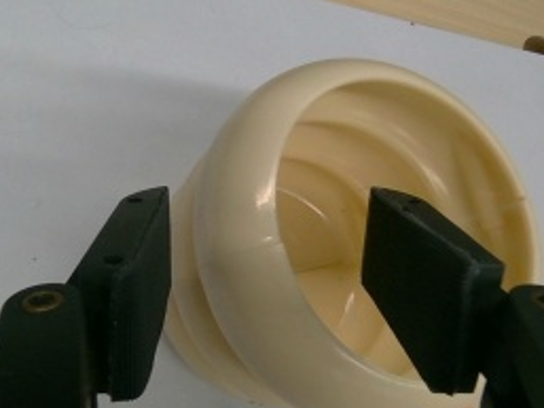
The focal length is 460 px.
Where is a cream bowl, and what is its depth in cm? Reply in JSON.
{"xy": [337, 157], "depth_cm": 16.8}
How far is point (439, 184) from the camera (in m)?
0.152
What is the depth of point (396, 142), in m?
0.151
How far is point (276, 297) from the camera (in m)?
0.099
